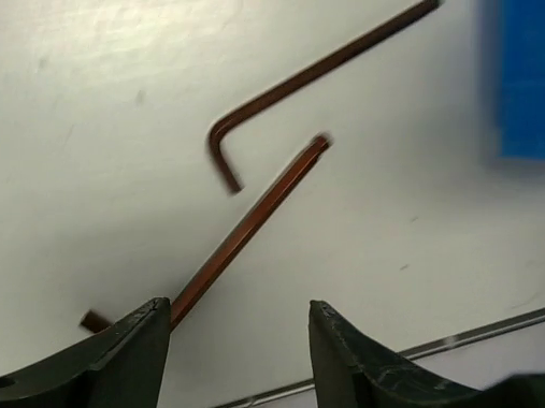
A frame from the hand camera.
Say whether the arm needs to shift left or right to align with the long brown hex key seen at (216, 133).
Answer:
Left.
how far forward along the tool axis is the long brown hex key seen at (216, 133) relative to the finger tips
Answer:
12.1 centimetres.
